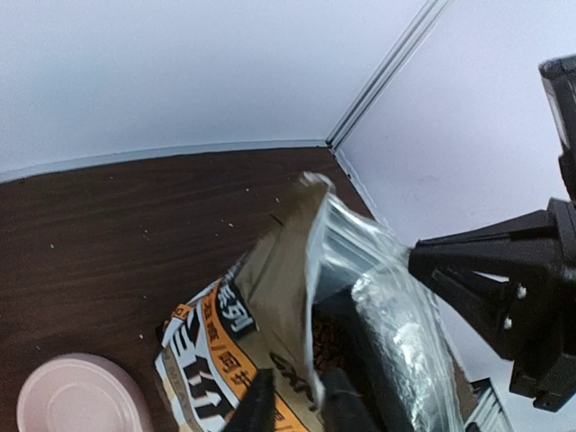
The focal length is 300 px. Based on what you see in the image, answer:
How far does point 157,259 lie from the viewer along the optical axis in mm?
393

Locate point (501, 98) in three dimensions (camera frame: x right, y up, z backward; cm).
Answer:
(38.6, 23.7, -44.4)

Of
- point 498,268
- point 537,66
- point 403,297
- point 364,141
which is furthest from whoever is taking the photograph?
point 364,141

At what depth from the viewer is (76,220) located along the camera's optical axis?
36.0 cm

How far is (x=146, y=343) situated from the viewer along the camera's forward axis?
0.325m

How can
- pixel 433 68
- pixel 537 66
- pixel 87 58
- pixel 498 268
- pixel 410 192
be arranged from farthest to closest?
pixel 410 192, pixel 433 68, pixel 537 66, pixel 87 58, pixel 498 268

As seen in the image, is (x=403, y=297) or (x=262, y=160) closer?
(x=403, y=297)

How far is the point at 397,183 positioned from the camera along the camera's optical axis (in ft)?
2.187

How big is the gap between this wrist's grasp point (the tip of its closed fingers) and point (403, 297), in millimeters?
92

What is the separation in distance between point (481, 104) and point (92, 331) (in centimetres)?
73.1

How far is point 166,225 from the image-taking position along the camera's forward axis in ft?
1.402

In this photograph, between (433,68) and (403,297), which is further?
(433,68)

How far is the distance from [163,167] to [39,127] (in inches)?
8.93

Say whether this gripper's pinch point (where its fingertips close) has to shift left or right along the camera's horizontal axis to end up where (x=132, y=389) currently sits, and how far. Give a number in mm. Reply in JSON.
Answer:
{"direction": "left", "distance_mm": 179}

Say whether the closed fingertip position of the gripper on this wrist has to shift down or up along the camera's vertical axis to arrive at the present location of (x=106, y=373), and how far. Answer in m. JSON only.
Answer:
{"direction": "down", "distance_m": 0.100}

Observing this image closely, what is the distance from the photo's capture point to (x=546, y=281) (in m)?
0.091

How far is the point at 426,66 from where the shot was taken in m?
0.547

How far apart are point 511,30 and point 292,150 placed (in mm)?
534

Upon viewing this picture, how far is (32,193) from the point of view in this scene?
34.0cm

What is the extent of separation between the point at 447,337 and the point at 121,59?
81.6 centimetres

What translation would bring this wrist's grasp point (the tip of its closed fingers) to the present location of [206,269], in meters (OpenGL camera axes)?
(-0.130, -0.011, -0.328)

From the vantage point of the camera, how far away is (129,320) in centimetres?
33.0

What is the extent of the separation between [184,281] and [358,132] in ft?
1.793

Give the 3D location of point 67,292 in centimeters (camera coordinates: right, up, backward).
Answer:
(-29.2, -8.6, -30.6)

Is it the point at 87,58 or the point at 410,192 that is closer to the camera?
the point at 87,58

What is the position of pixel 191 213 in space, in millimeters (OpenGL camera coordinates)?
(-165, 18, -459)

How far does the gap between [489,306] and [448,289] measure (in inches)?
0.96
